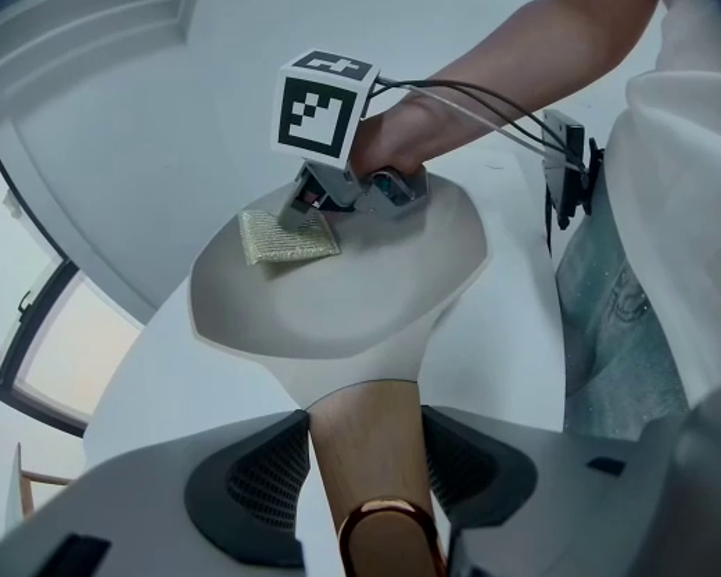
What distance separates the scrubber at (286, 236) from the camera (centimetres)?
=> Roughly 25.8cm from the viewpoint.
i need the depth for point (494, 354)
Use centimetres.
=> It's 17.6cm away.
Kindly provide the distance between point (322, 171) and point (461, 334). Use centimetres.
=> It's about 20.1cm.
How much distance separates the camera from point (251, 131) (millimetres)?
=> That's 896mm.
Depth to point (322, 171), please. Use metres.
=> Roughly 0.167m.
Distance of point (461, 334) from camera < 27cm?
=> yep
